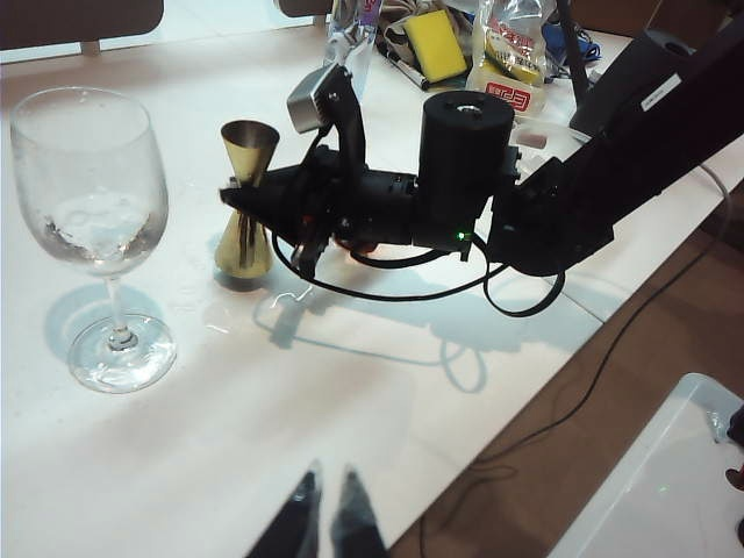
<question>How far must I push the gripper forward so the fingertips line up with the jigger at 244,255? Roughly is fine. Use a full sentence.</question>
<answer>The forward distance from the fingertips along the gripper's pointing direction to the jigger at 244,255 is 340 millimetres.</answer>
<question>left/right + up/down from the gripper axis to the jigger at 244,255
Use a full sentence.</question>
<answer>The sideways and vertical offset from the gripper's axis to the jigger at 244,255 is 112 millimetres to the left and 121 millimetres down.</answer>
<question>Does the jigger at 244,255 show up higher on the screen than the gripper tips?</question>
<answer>Yes.</answer>
